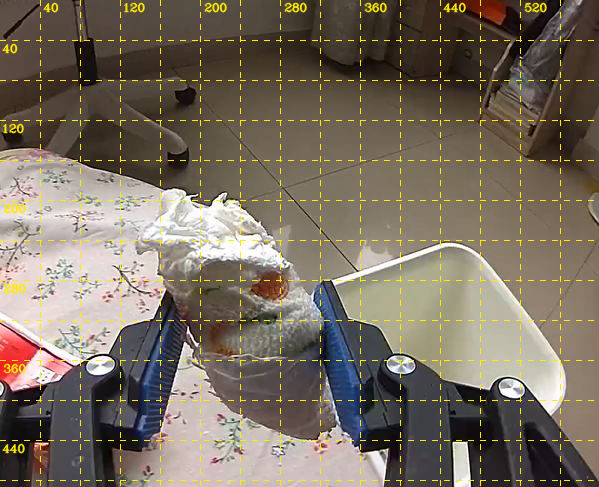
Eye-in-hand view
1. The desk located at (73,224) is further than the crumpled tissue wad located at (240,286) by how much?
Around 24.1 cm deeper.
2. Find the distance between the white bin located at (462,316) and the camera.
Approximately 42.7 cm.
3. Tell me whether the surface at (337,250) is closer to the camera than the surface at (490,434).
no
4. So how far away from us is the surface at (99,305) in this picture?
Depth: 29.4 cm.
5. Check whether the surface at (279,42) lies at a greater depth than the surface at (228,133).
yes
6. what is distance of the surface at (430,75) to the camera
149.1 cm from the camera.
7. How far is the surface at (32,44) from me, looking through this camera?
86.2 cm, roughly.
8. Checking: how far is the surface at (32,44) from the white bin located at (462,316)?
Estimated: 132.9 cm.
